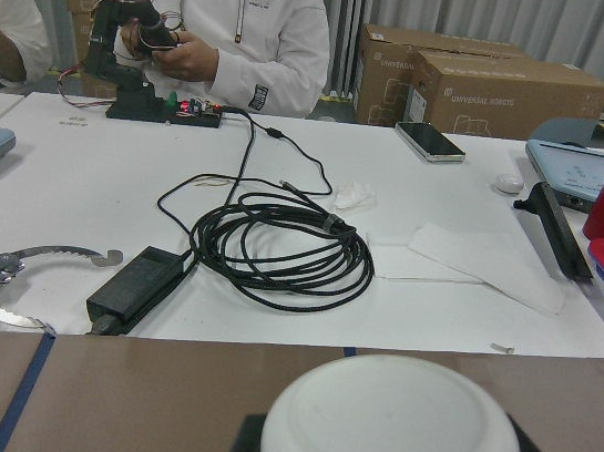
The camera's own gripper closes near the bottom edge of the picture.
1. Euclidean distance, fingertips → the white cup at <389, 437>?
5.0 cm.
